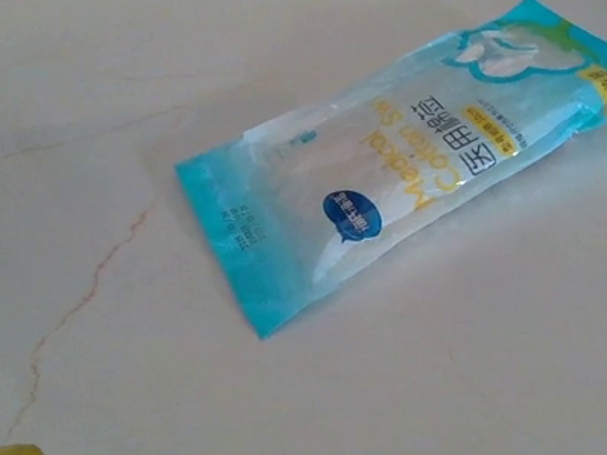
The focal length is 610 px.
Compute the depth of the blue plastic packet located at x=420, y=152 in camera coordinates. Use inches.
Approx. 8.4 inches.
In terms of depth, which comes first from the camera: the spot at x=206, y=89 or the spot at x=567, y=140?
The spot at x=567, y=140.
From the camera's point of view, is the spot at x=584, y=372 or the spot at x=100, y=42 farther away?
The spot at x=100, y=42.
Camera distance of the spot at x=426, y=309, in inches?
Approx. 7.2 inches.
